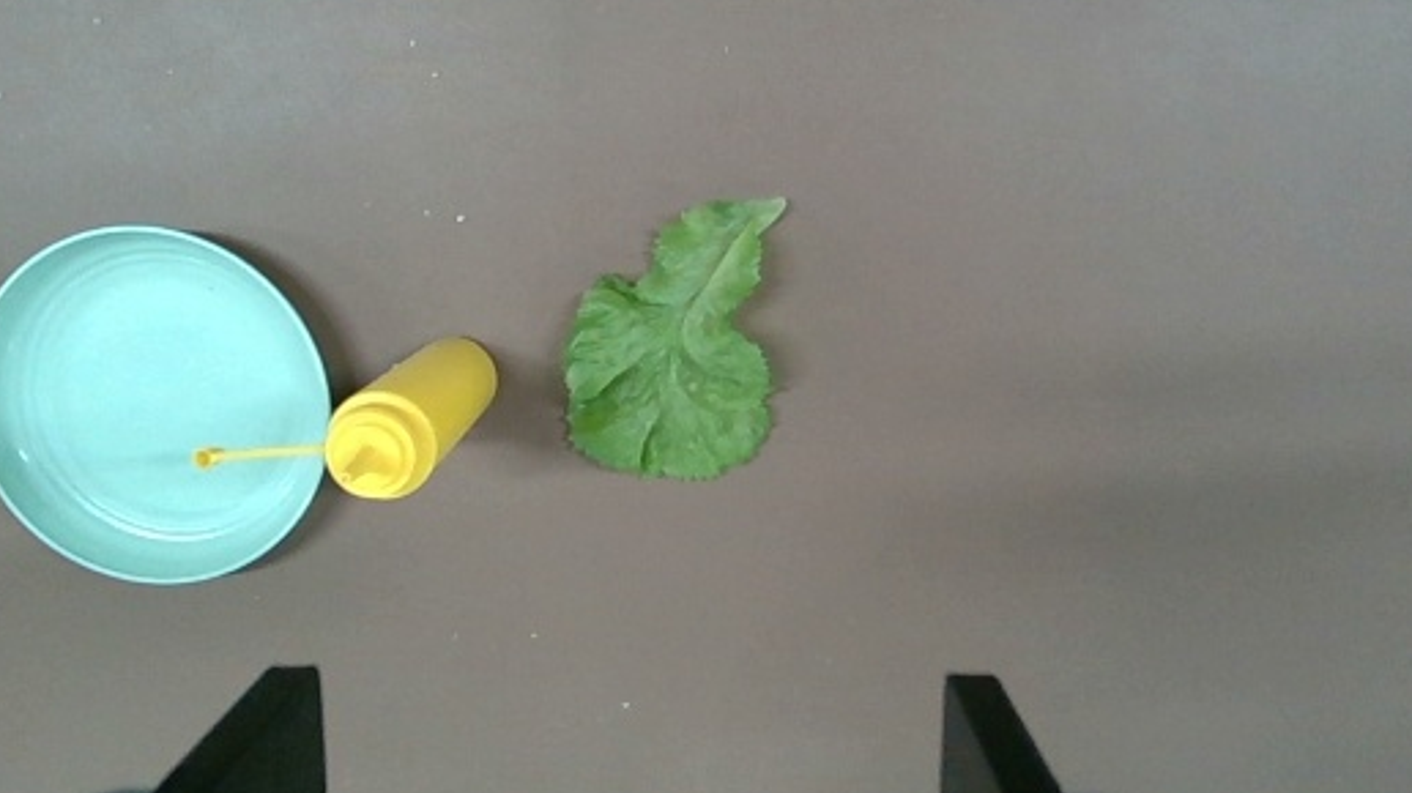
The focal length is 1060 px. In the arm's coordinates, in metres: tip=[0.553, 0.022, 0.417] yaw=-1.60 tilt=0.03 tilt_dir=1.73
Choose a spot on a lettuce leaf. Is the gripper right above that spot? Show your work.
Lettuce leaf: pixel (682, 351)
Spot straight below the gripper: (707, 334)
Offset right in the picture ≈ -0.014 m
Offset up in the picture ≈ -0.009 m
Picture right, in the arm's axes = (cos(yaw), sin(yaw)) = (cos(-1.60), sin(-1.60)) = (-0.029, -1.000)
Picture up, in the arm's axes = (-sin(yaw), cos(yaw)) = (1.000, -0.029)
Move = offset right · picture right + offset up · picture up = -0.014 · (-0.029, -1.000) + (-0.009) · (1.000, -0.029) = (-0.009, 0.014) m
New position = tip + move = (0.553, 0.022) + (-0.009, 0.014) = (0.544, 0.036) m
Length of the move = √((-0.009)² + 0.014²) = 0.017 m
Lined up (within 0.02 m)? 0.017 < 0.02, so yes
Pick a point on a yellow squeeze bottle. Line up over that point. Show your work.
Yellow squeeze bottle: pixel (409, 422)
Spot straight below the gripper: (707, 334)
Offset right in the picture ≈ -0.123 m
Offset up in the picture ≈ -0.019 m
Picture right, in the arm's axes = (cos(yaw), sin(yaw)) = (cos(-1.60), sin(-1.60)) = (-0.029, -1.000)
Picture up, in the arm's axes = (-sin(yaw), cos(yaw)) = (1.000, -0.029)
Move = offset right · picture right + offset up · picture up = -0.123 · (-0.029, -1.000) + (-0.019) · (1.000, -0.029) = (-0.015, 0.124) m
New position = tip + move = (0.553, 0.022) + (-0.015, 0.124) = (0.538, 0.146) m
Length of the move = √((-0.015)² + 0.124²) = 0.125 m
Lined up to begin with (within 0.02 m)? 0.125 ≥ 0.02, so no
